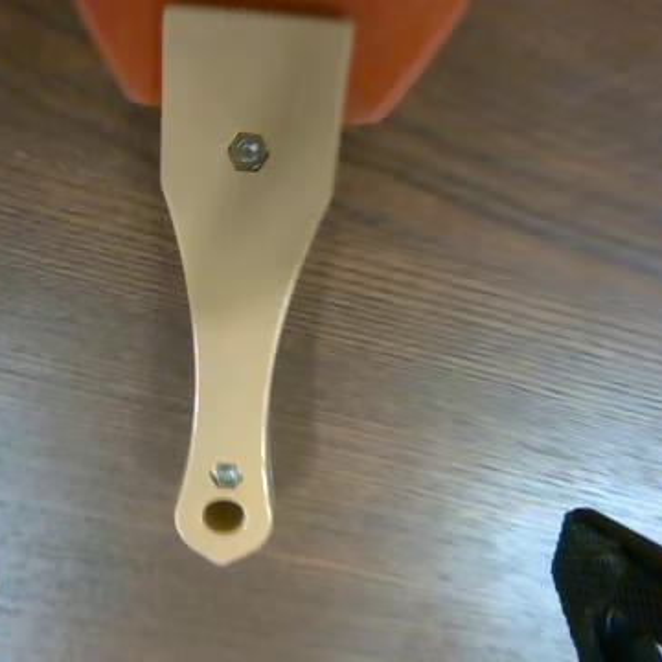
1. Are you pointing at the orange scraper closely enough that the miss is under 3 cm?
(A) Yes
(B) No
(B) No
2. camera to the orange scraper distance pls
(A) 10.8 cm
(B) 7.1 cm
(A) 10.8 cm
